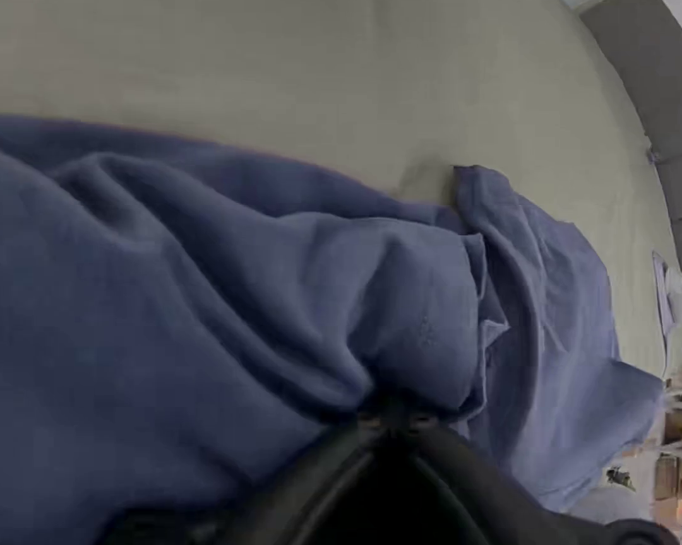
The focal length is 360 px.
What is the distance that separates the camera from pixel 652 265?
1.485 ft

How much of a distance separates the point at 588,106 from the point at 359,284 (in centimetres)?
49.6

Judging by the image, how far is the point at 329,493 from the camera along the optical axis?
0.07m

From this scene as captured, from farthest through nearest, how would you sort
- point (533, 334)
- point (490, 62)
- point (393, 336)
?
point (490, 62)
point (533, 334)
point (393, 336)

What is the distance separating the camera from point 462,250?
0.363ft

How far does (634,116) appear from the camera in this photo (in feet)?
2.06

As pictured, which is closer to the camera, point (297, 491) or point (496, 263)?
point (297, 491)

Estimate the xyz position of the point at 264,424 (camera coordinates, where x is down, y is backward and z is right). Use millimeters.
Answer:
(36, -79, -19)

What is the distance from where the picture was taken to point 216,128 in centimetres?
9.3

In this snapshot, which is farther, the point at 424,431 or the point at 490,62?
the point at 490,62

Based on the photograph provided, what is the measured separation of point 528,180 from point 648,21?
1.09 meters

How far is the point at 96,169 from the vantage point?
2.62 inches

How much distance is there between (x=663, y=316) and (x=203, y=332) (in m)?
0.74

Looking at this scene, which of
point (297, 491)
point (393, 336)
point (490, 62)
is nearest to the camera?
point (297, 491)

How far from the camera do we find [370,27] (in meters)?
0.14

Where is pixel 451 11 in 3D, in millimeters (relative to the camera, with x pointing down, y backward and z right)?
(-179, -193, 69)

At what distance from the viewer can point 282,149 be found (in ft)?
0.34

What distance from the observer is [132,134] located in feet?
0.24

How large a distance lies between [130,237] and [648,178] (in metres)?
0.88

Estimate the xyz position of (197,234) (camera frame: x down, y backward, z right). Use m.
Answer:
(-0.008, -0.078, -0.033)

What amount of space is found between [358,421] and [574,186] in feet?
0.93

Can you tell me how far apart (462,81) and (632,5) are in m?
1.16
